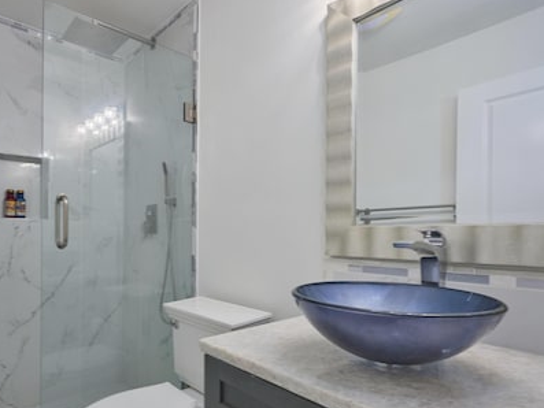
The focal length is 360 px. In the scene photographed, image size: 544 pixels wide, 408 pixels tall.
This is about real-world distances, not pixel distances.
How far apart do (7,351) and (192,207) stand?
146cm

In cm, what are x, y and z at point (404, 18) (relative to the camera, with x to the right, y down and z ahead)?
(40, -58, 124)

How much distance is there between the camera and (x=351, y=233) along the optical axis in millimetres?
1255

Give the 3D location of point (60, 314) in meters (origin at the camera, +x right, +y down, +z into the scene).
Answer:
(-1.07, 0.56, 1.66)

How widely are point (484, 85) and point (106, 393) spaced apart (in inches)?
80.6

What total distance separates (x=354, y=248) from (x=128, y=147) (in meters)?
1.41

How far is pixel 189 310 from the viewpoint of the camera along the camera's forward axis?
1535 millimetres

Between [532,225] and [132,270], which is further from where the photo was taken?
[132,270]

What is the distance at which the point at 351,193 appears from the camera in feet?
4.18

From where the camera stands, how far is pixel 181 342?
1582 millimetres

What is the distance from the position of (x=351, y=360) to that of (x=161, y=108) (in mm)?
1743

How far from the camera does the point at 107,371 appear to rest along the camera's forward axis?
1778mm

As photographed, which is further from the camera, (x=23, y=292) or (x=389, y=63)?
(x=23, y=292)

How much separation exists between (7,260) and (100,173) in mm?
875

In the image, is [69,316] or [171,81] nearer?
[69,316]

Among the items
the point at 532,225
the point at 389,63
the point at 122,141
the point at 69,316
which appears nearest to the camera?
the point at 532,225

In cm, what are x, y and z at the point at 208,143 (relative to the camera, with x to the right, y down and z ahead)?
(-35, -32, 191)

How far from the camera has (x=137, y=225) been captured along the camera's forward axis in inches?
78.2

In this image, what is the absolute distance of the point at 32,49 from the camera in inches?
87.3

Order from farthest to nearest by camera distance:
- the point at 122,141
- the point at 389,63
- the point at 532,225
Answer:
the point at 122,141
the point at 389,63
the point at 532,225

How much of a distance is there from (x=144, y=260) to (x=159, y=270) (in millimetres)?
106

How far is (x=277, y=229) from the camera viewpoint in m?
1.52

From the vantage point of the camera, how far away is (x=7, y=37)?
2.11 meters
